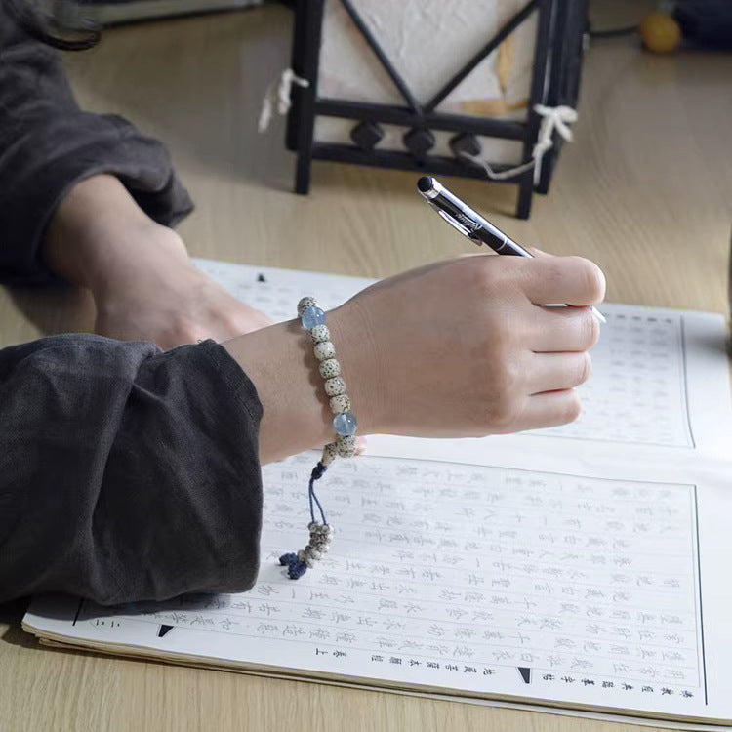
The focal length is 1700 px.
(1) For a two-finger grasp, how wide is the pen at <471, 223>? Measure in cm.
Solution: 1.1 cm, roughly.
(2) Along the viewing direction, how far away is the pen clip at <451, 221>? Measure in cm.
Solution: Somewhere near 74.6 cm.
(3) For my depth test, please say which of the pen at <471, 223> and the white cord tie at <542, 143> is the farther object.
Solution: The white cord tie lies farther out.
